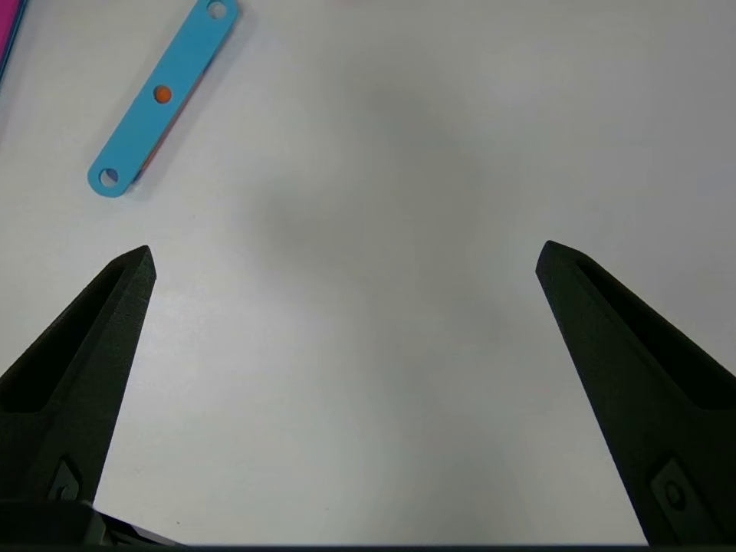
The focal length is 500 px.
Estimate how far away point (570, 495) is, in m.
0.308
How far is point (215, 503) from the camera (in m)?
0.288
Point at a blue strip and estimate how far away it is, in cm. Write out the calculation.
Location: (203, 31)
Endpoints: (146, 83), (182, 106)
Size in pixels = √((182 − 146)² + (106 − 83)²) = 43 px
True size ≈ 2.1 cm
Distance from the camera = focal length × true size ÷ size in pixels = 500 × 2.1 ÷ 43 = 24.4 cm
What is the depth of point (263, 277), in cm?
27.7
